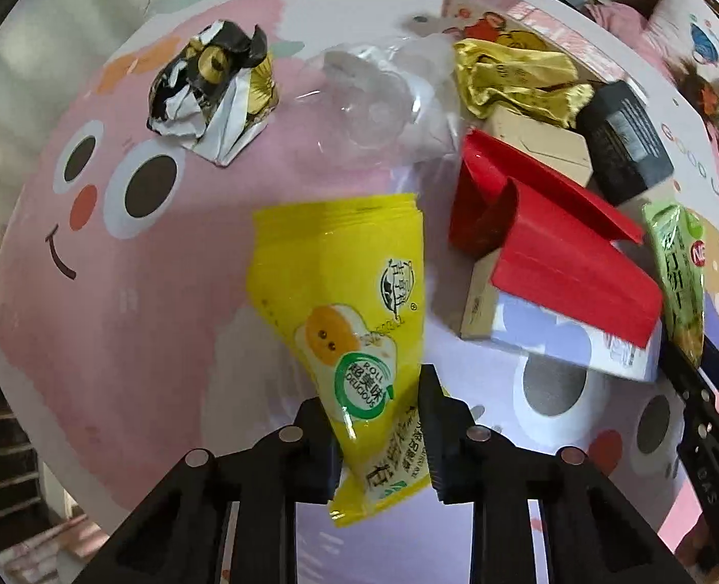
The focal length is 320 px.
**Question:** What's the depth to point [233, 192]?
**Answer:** 132 mm.

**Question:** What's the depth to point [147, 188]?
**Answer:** 134 mm.

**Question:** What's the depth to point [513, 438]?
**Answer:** 113 mm.

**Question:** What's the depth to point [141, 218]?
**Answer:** 131 mm.

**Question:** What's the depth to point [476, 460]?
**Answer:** 66 mm.

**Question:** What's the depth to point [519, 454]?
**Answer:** 64 mm.

